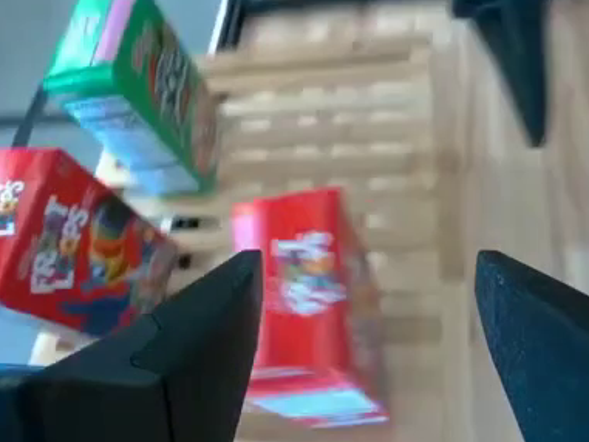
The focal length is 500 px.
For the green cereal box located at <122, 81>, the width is 2.9 in.
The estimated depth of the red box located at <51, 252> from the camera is 8.8 in.
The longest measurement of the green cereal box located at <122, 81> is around 4.7 in.
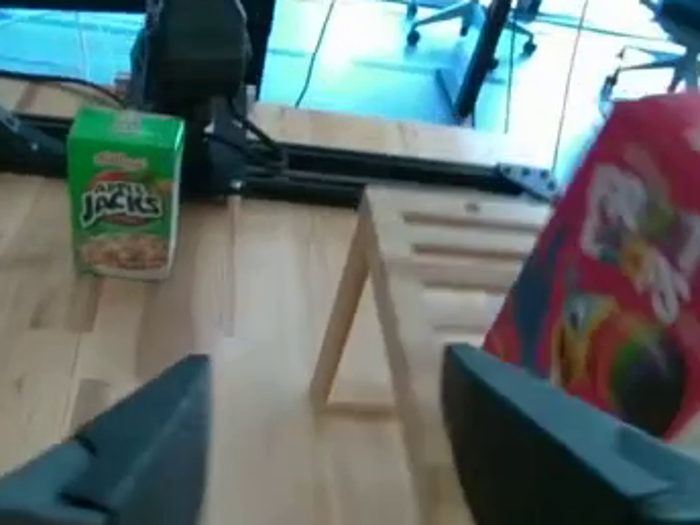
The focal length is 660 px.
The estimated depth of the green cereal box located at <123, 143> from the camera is 17.1 in.
